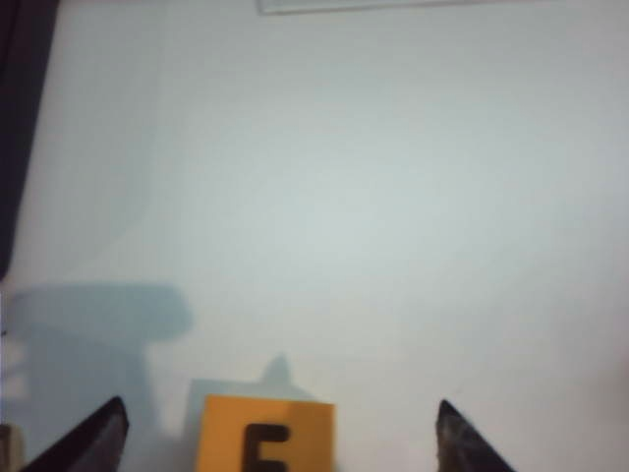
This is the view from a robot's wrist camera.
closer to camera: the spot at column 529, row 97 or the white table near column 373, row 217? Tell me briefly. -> The white table near column 373, row 217 is closer.
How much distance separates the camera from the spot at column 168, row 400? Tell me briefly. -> The camera is 21.7 cm from the spot at column 168, row 400.
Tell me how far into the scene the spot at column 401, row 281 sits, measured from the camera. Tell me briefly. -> 24.9 cm from the camera.
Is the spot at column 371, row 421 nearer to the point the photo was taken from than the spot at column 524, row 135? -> Yes.
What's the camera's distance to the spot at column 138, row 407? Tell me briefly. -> About 21.5 cm from the camera.
